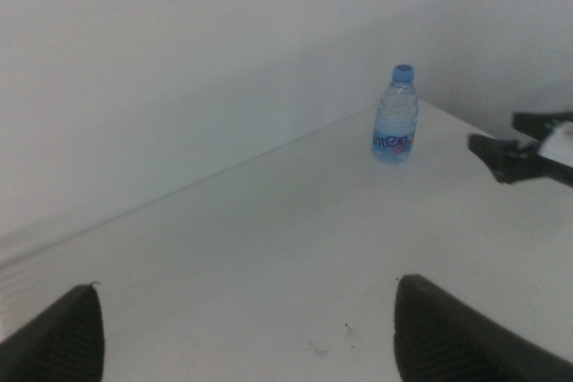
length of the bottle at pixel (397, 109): 15.4 cm
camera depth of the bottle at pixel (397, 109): 75.4 cm
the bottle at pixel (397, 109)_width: 6.3 cm
